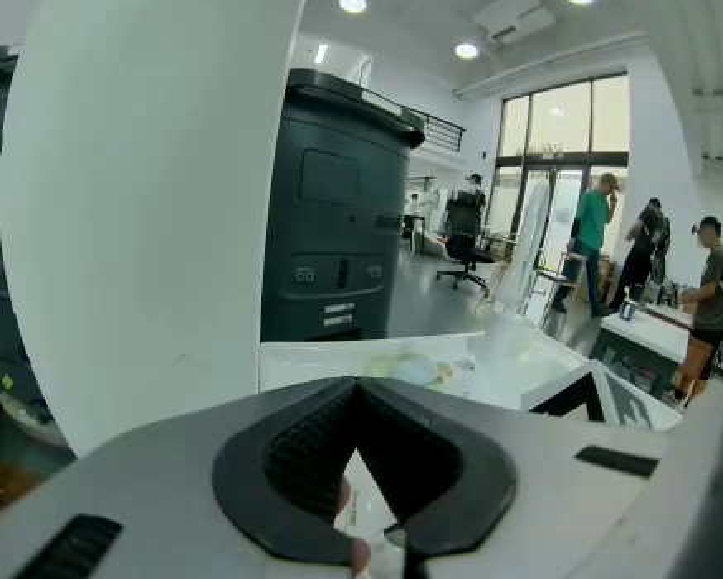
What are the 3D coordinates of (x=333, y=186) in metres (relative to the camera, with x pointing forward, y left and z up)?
(0.574, 0.068, 0.253)

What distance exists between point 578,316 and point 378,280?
364.7 centimetres

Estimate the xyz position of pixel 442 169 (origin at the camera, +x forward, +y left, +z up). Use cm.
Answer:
(586.2, -213.6, 306.8)

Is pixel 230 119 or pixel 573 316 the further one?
pixel 573 316

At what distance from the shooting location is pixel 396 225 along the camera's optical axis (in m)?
0.753

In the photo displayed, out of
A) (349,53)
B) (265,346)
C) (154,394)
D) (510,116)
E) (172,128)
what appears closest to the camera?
(172,128)

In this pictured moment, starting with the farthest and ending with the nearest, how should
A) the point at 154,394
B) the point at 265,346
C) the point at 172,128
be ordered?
the point at 265,346 > the point at 154,394 > the point at 172,128

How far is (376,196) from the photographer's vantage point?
66.5cm

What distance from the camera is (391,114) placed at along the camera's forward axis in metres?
0.538

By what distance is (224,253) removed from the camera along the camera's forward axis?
5.45 inches

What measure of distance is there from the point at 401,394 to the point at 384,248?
68.2cm

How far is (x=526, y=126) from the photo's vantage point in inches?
177.59

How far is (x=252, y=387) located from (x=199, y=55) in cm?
22.8

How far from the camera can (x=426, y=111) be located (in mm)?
5043

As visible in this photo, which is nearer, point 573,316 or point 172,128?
point 172,128

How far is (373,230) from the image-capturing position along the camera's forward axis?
701 millimetres

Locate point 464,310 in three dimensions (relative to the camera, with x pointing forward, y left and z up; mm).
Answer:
(2399, -1013, -216)

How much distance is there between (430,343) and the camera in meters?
0.498

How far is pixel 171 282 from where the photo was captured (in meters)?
0.133

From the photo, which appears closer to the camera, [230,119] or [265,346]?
[230,119]

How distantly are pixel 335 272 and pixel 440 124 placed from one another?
646.3cm

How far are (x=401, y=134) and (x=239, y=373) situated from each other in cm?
72.5

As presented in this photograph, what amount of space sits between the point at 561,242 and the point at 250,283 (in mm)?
5918
